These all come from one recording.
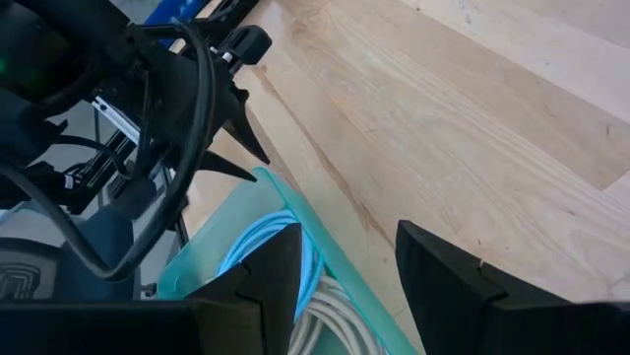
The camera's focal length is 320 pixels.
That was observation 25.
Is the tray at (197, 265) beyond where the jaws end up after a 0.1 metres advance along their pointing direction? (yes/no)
yes
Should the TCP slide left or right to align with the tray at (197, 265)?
left
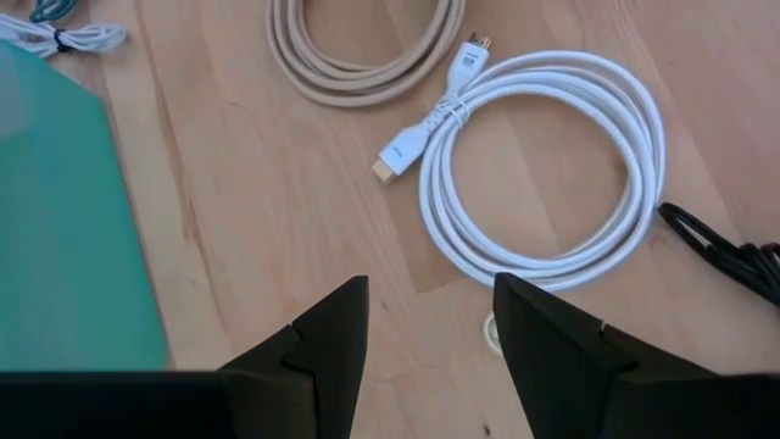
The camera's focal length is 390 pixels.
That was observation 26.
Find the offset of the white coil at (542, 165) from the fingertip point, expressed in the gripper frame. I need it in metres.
right by 0.085 metres, up by 0.002 metres and forward by 0.149 metres
